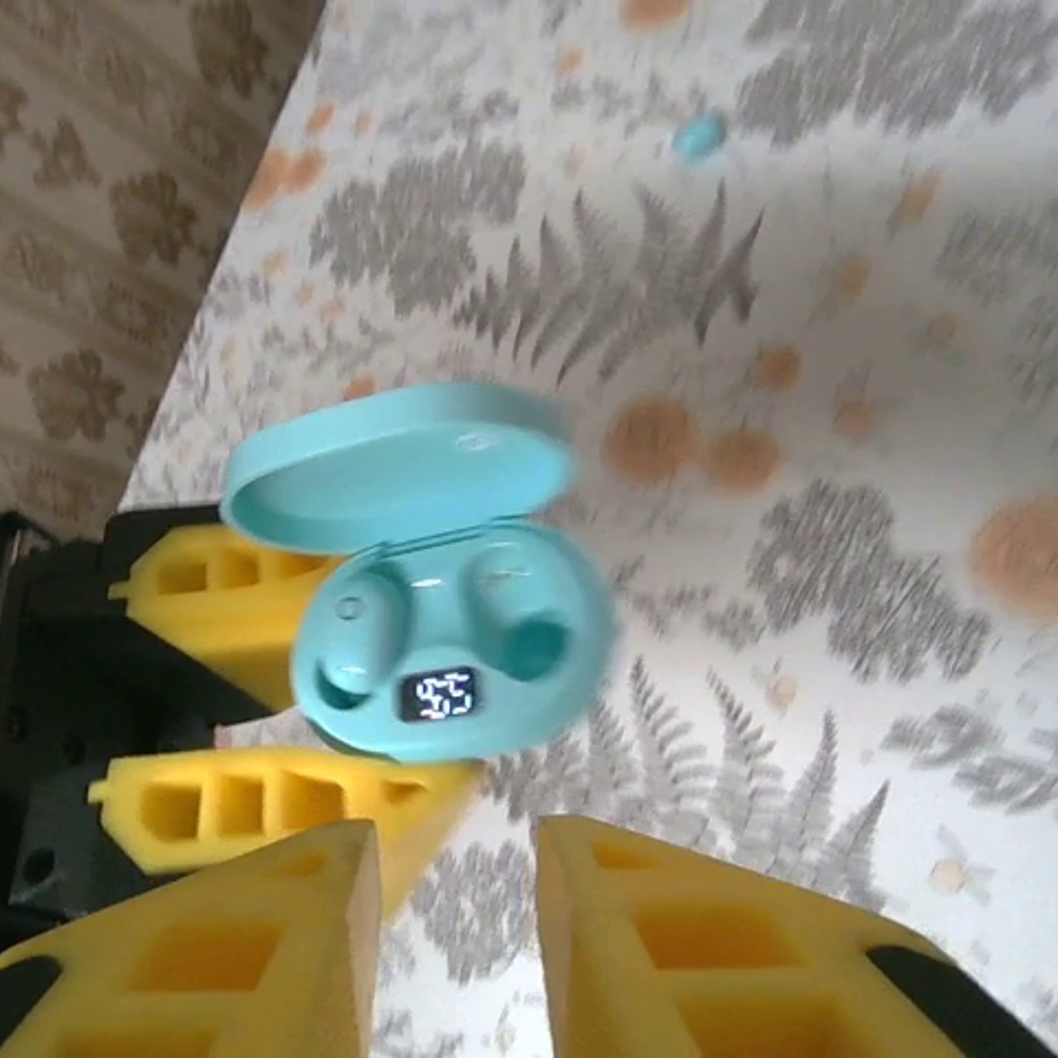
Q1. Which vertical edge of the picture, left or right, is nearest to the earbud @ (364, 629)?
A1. Left

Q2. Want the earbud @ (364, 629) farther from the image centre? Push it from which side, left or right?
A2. Right

